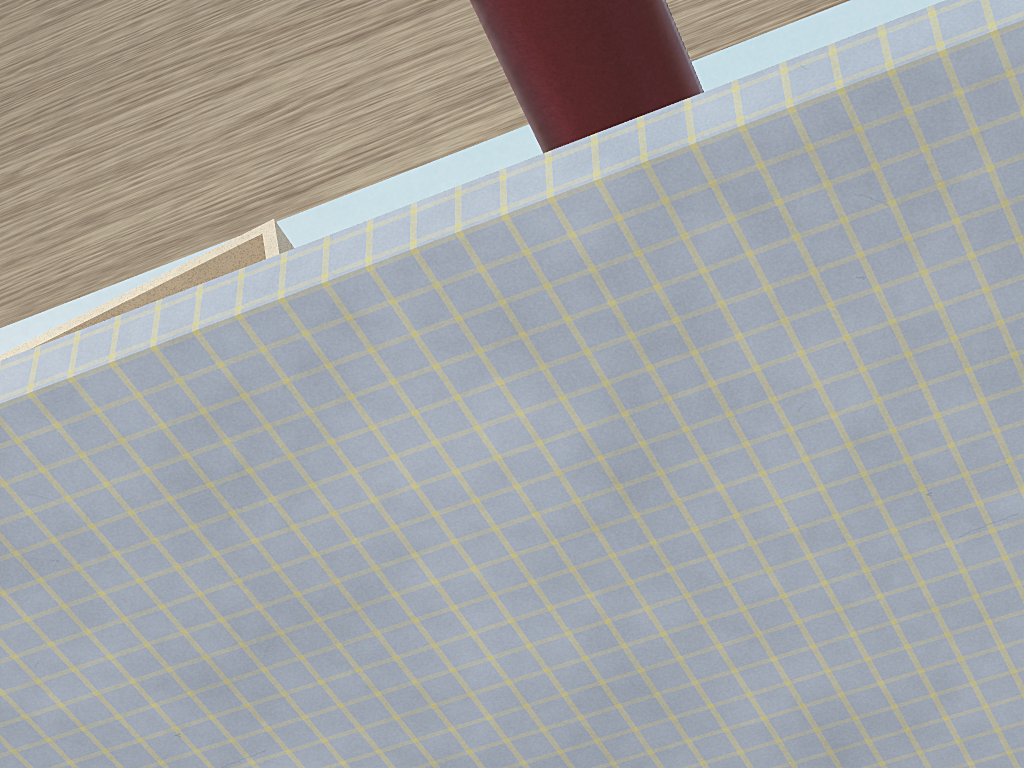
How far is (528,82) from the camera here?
1037mm

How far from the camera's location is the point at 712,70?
165.4 centimetres

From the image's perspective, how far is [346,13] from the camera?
3.711 m

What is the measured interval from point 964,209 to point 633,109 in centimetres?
41.6

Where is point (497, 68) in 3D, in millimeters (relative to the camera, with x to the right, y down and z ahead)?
(-21, -461, 3416)

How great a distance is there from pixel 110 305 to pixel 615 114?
0.616m

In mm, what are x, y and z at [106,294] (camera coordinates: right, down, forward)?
(-312, -69, 1800)

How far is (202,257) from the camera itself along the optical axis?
5.096 ft

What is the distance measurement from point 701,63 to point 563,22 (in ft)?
2.211

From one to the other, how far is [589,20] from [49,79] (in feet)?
10.239

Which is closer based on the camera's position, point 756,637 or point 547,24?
point 756,637

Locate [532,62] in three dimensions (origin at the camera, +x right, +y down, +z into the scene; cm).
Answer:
(0.9, -14.1, 102.5)

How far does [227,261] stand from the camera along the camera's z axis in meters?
1.551

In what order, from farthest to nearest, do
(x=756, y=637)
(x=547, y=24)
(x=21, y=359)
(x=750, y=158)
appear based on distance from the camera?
(x=547, y=24) > (x=756, y=637) > (x=21, y=359) > (x=750, y=158)

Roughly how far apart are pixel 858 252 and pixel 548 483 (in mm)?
123

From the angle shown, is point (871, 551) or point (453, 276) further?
point (871, 551)

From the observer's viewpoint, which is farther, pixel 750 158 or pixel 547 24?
pixel 547 24

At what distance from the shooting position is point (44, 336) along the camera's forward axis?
157.2 centimetres

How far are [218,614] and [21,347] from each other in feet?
2.857

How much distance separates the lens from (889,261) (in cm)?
64.8

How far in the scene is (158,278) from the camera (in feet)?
5.116

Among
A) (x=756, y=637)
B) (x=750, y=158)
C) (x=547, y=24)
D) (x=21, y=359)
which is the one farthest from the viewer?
(x=547, y=24)

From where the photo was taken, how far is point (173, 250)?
3466 mm
